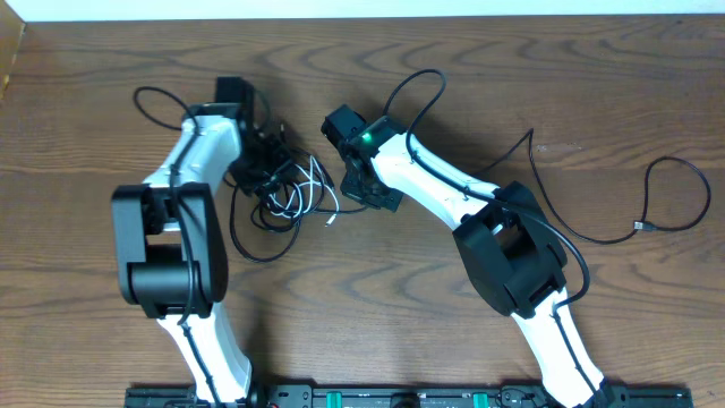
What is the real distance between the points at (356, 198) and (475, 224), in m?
0.36
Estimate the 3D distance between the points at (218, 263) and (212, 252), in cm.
2.2
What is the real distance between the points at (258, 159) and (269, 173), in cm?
4.7
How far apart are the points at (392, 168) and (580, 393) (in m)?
0.37
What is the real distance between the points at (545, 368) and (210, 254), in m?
0.44
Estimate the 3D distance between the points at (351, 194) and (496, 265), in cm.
37.2
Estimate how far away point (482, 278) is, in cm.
56.0
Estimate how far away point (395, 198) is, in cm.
85.6
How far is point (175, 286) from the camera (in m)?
0.51
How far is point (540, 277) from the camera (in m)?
0.56
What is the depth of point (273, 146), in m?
0.86
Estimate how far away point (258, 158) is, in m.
0.80
